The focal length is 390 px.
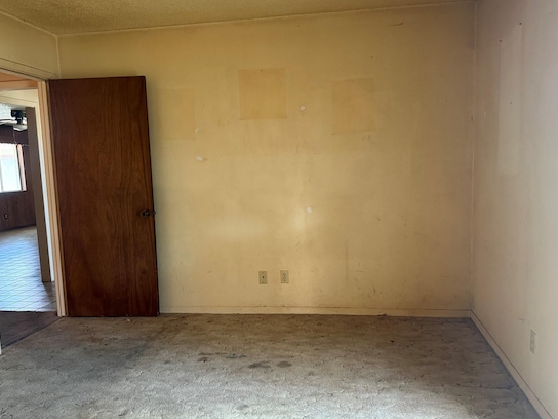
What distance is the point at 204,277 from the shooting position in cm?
354

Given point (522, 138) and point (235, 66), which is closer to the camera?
point (522, 138)

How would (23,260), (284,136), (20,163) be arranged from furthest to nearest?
(20,163) → (23,260) → (284,136)

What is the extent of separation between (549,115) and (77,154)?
11.2 feet

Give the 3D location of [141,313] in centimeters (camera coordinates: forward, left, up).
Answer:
(350, 122, -92)

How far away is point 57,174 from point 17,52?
0.98 m

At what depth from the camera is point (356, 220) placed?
3.29m

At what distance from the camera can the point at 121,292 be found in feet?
11.5

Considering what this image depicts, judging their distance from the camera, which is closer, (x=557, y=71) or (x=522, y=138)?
(x=557, y=71)

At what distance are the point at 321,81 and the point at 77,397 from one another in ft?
9.07

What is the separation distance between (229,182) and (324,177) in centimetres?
83

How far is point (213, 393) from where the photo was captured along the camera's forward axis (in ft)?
7.32

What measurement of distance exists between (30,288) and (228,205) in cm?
285

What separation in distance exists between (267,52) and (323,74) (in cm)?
50

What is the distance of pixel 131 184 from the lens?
3.40 m

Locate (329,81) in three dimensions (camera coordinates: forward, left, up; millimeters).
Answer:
(3221, -415, 1038)

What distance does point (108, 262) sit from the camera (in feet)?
11.5

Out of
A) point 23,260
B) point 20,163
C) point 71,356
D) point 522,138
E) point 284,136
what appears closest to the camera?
point 522,138

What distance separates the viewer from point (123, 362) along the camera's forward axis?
267cm

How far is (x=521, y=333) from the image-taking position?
85.1 inches

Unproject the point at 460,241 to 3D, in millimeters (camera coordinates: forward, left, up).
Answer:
(3170, -1476, -264)

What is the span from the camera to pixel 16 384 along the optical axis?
243 cm

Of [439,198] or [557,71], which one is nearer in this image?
[557,71]
